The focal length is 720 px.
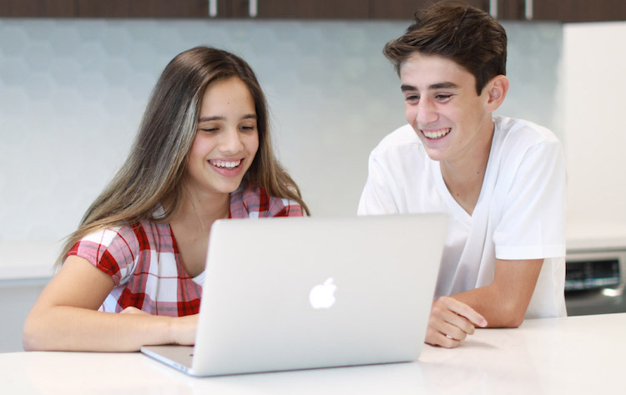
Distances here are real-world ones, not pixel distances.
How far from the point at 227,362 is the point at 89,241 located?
1.82 feet

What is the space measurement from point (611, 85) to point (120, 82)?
87.6 inches

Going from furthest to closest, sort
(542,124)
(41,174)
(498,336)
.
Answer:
(542,124), (41,174), (498,336)

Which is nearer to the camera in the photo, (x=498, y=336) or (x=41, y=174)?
(x=498, y=336)

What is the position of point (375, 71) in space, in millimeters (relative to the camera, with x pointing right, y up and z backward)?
(278, 563, -3225)

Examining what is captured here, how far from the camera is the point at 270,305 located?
3.70ft

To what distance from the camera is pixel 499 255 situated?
1.70 meters

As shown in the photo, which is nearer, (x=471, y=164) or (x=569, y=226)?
(x=471, y=164)

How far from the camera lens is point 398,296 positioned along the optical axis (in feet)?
3.97

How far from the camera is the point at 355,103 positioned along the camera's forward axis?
323 cm

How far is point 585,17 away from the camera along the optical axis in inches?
123

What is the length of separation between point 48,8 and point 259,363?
192 centimetres

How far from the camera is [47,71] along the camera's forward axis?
2.88 m

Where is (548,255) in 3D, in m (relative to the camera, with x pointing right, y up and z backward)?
(0.54, -0.13, -1.66)

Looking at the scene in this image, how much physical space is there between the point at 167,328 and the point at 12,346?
140 cm

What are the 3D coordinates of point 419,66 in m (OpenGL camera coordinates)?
(0.25, 0.31, -1.72)

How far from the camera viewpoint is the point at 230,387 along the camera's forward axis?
113cm

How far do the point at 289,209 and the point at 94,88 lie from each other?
4.61 ft

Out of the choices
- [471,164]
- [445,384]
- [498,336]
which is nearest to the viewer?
[445,384]

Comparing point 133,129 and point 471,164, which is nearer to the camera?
point 471,164

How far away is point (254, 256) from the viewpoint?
108 centimetres

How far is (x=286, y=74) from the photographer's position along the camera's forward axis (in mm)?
3139

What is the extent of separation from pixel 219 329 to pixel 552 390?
53 cm
